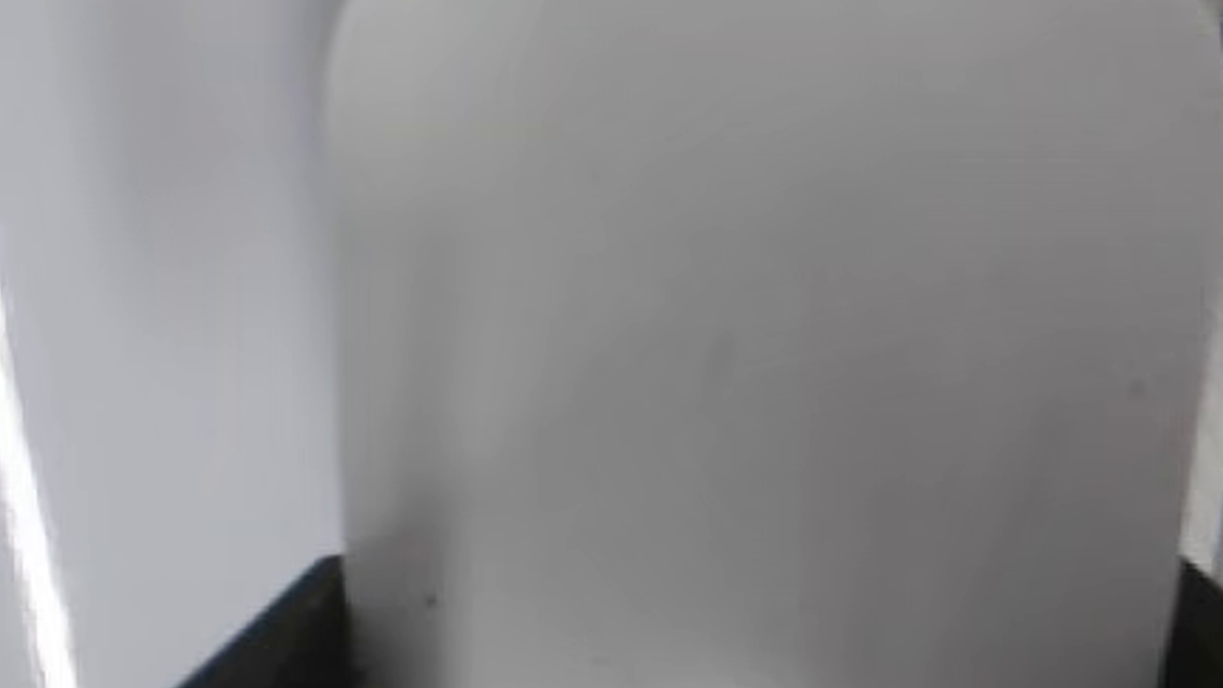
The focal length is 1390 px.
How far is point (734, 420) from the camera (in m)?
0.10
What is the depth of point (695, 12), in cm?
9.1
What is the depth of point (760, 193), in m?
0.09
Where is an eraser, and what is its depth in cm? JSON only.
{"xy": [774, 230], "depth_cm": 9.5}
